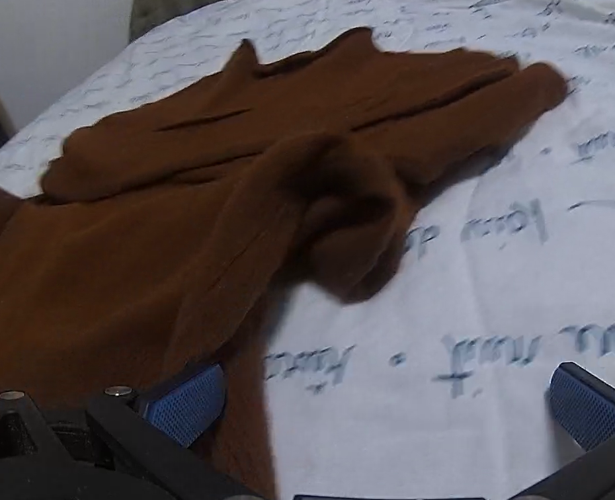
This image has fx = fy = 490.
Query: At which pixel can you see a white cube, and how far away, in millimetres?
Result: I don't see a white cube.
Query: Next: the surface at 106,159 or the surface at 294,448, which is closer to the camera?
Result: Should be the surface at 294,448.
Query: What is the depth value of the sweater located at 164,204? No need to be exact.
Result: I'd estimate 269 millimetres.
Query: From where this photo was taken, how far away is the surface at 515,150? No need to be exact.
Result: The depth is 239 millimetres.
